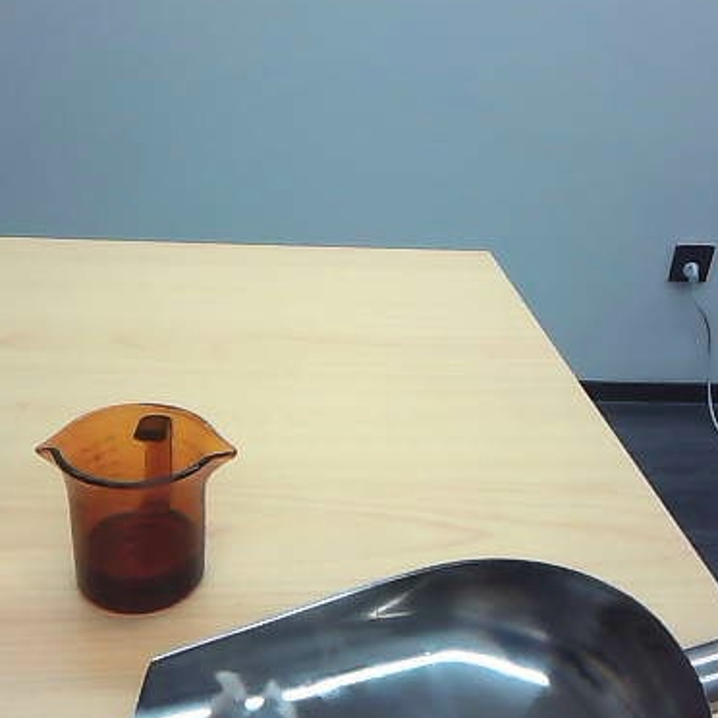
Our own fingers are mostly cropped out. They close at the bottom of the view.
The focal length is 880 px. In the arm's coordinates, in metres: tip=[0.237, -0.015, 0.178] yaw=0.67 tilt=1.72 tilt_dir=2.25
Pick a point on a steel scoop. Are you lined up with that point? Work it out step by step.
Steel scoop: pixel (477, 686)
Spot straight below the gripper: below the picture
Error right in the picture ≈ 0.057 m
Error up in the picture ≈ 0.145 m
Picture right, in the arm's axes = (cos(yaw), sin(yaw)) = (cos(0.67), sin(0.67)) = (0.784, 0.621)
Picture up, in the arm's axes = (-sin(yaw), cos(yaw)) = (-0.621, 0.784)
Move = error right × picture right + error up × picture up = 0.057 × (0.784, 0.621) + 0.145 × (-0.621, 0.784) = (-0.045, 0.149) m
New position = tip + move = (0.237, -0.015) + (-0.045, 0.149) = (0.192, 0.134) m
Length of the move = √((-0.045)² + 0.149²) = 0.156 m
Lined up (within 0.02 m)? 0.156 ≥ 0.02, so no
